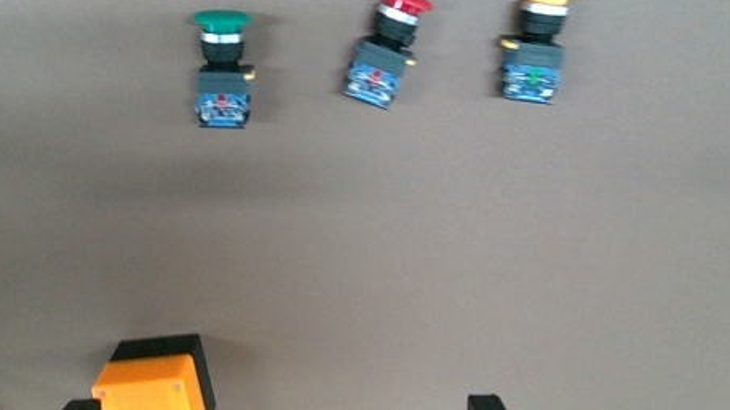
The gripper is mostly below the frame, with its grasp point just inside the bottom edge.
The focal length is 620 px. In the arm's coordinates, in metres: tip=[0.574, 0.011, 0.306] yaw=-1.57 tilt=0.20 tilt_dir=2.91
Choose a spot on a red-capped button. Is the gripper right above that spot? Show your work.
Red-capped button: at (403, 0)
Spot straight below the gripper: (326, 133)
Offset right in the image: about 0.052 m
Offset up in the image: about 0.095 m
Image right, in the arm's axes = (cos(yaw), sin(yaw)) = (cos(-1.57), sin(-1.57)) = (0.001, -1.000)
Image up, in the arm's axes = (-sin(yaw), cos(yaw)) = (1.000, 0.001)
Move = offset right * image right + offset up * image up = 0.052 * (0.001, -1.000) + 0.095 * (1.000, 0.001) = (0.095, -0.052) m
Goal = tip + move = (0.574, 0.011) + (0.095, -0.052) = (0.669, -0.041) m
Length of the move = sqrt(0.095^2 + (-0.052)^2) = 0.108 m
Lined up (within 0.02 m)? 0.108 >= 0.02, so no
